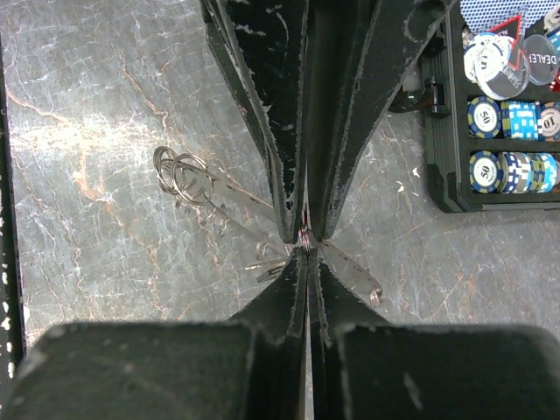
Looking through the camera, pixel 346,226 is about 35.8 cm away.
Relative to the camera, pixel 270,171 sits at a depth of 11.2 cm.
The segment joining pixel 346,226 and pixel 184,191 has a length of 15.1 cm.
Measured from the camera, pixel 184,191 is 32.6 cm away.
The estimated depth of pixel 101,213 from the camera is 31.1 cm.
